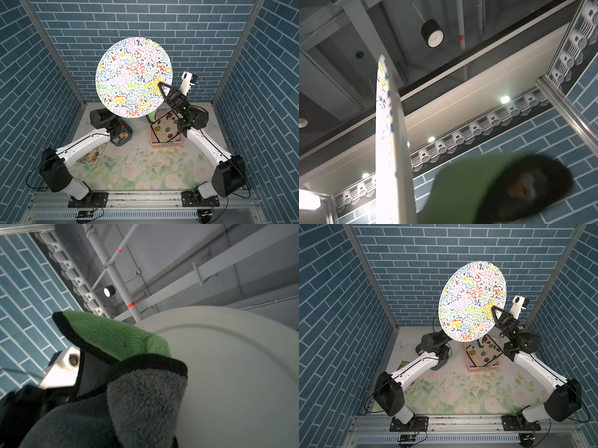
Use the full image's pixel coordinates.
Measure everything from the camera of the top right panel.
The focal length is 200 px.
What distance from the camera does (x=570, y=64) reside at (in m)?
0.712

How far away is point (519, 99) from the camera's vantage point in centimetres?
82.2

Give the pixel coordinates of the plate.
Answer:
[399,173]

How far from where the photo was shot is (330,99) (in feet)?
6.590

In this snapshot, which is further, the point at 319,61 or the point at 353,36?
the point at 353,36

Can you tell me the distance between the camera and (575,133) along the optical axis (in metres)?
0.766

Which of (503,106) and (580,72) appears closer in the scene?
(580,72)

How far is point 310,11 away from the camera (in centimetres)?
147.0

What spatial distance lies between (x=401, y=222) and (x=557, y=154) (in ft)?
2.543

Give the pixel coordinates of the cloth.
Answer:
[452,217]

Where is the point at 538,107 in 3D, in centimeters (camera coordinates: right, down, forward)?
(31.7, -0.7, 81.0)

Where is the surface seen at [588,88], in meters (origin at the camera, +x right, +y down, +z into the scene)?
(0.400, -0.057, 0.698)

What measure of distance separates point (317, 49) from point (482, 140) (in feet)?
5.990

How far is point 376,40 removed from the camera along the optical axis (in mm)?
1812

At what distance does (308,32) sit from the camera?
59.83 inches

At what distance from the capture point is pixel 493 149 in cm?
75.5

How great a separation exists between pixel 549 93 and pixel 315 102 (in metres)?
2.134

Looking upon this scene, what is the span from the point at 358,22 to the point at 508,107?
56.88 inches

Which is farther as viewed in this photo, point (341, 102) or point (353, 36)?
point (341, 102)
